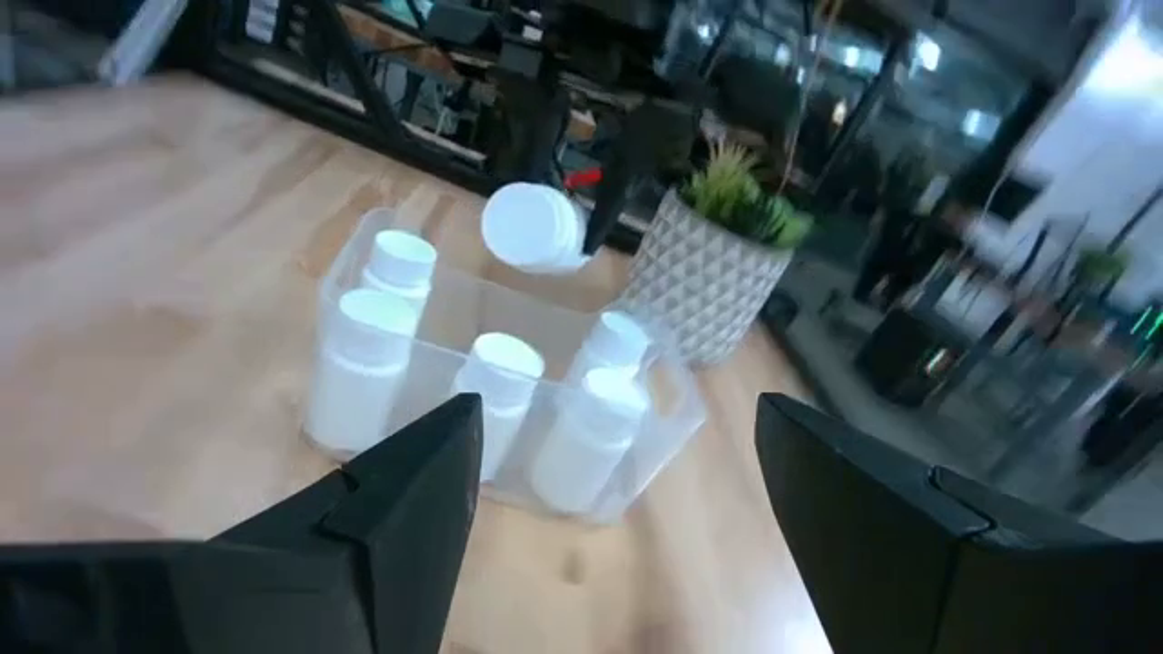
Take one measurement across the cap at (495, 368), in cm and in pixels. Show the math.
Actual size ≈ 3.3 cm
Edges: (469, 355), (534, 388)
Size in pixels = √((534 − 469)² + (388 − 355)²) = 73 px
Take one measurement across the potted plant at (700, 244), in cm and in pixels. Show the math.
Actual size ≈ 12.3 cm
Edges: (656, 216), (771, 290)
Size in pixels = √((771 − 656)² + (290 − 216)²) = 137 px
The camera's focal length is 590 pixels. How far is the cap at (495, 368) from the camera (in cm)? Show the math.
Depth = focal length × actual size / size in pixels = 590 × 3.3 / 73 = 26.7 cm
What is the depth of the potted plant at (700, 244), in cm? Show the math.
Depth = focal length × actual size / size in pixels = 590 × 12.3 / 137 = 53.0 cm
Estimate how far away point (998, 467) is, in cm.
284.8
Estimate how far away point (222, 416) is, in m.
0.28
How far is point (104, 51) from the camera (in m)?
0.58
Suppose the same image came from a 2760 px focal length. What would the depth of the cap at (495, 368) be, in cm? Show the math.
Depth = focal length × actual size / size in pixels = 2760 × 3.3 / 73 = 124.8 cm
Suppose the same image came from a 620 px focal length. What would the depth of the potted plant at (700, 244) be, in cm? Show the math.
Depth = focal length × actual size / size in pixels = 620 × 12.3 / 137 = 55.7 cm
